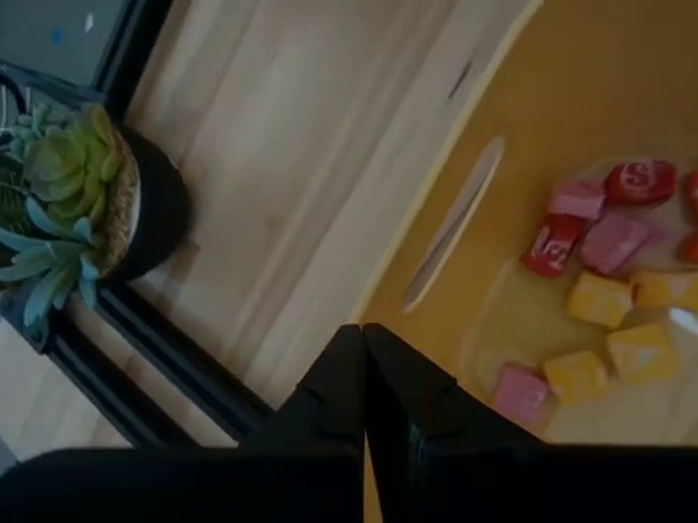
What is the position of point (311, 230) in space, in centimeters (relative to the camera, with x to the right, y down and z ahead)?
(-2.2, -1.8, 26.8)

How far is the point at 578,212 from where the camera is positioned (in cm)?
21.2

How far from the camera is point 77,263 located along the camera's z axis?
0.23m

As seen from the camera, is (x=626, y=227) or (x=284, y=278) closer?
(x=626, y=227)

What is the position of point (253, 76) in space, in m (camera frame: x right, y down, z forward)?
(-0.058, -0.113, 0.283)

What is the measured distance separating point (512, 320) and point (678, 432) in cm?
7.8

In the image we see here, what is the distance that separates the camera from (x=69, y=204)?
0.23 metres

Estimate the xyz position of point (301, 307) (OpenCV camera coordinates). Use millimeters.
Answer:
(-28, 26, 269)

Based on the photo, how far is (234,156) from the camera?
0.29 m

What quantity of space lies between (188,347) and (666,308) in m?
0.25

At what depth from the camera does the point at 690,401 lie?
0.670ft

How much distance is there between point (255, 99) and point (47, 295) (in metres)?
0.16

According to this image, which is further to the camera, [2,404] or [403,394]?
[2,404]

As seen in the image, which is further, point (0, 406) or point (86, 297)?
point (0, 406)

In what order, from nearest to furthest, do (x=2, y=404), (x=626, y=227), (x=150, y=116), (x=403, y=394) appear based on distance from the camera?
(x=403, y=394)
(x=626, y=227)
(x=150, y=116)
(x=2, y=404)

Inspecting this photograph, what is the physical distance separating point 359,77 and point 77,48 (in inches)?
65.25

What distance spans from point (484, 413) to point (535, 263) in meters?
0.17

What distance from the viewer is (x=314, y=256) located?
0.27 metres

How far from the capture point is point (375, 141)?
0.26 m

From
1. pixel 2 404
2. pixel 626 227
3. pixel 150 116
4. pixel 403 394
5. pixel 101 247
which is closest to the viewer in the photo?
pixel 403 394

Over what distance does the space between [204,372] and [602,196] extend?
22.4 centimetres

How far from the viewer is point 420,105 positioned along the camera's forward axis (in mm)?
247

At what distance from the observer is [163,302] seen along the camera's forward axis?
1.002 ft
